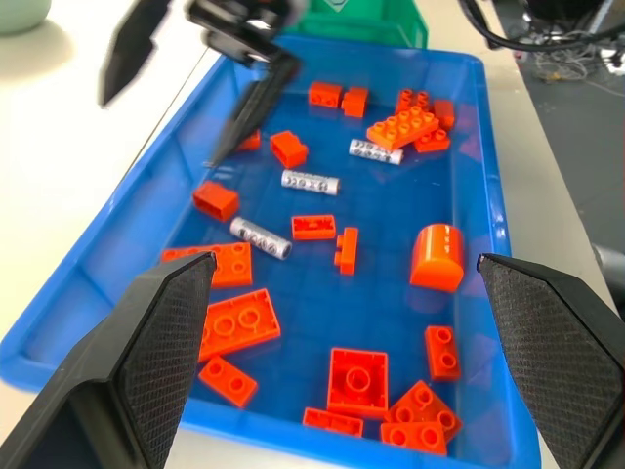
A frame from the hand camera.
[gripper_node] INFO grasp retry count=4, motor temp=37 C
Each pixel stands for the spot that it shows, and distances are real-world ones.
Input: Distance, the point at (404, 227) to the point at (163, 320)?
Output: ~23.2 cm
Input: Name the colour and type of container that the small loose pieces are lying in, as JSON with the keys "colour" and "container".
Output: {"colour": "blue", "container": "tray"}
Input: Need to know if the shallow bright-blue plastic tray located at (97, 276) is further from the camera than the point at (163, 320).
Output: yep
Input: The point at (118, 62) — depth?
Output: ~21.4 cm
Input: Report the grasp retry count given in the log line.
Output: The grasp retry count is 4.
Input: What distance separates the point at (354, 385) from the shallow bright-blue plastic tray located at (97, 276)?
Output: ~15.0 cm
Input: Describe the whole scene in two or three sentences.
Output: A blue tray on a pale surface holds scattered orange-red toy bricks and three small silvery cylinders with dark markings. Dark gripper fingers reach in from the lower corners, and another dark, blurry gripper-like device hangs over the upper left of the tray. Part of a green container is visible behind the tray, with some cables on the floor at the upper right.
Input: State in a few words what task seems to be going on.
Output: Robotic picking or sorting of small parts
